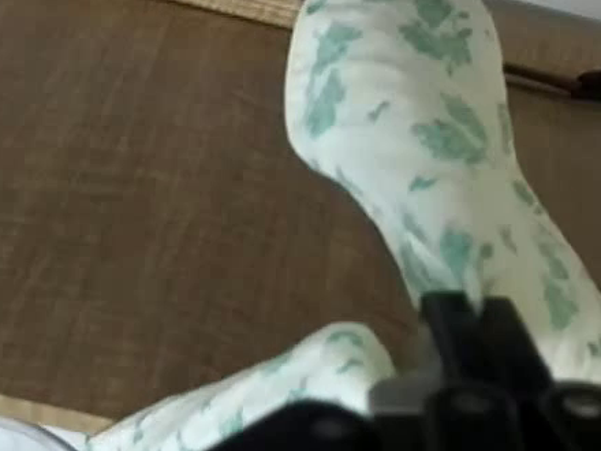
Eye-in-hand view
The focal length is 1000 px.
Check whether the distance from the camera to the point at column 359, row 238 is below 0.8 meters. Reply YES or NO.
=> YES
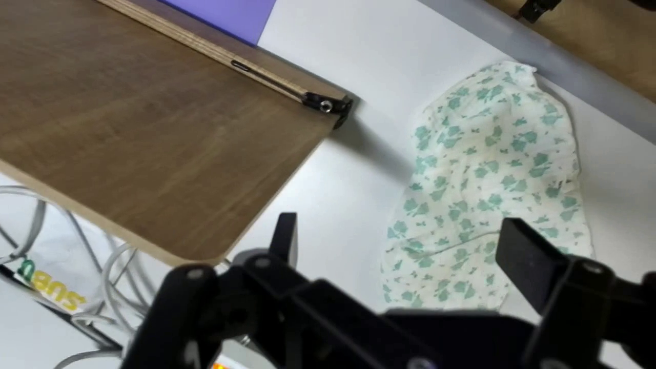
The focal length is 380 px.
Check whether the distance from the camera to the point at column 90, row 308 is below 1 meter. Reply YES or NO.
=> YES
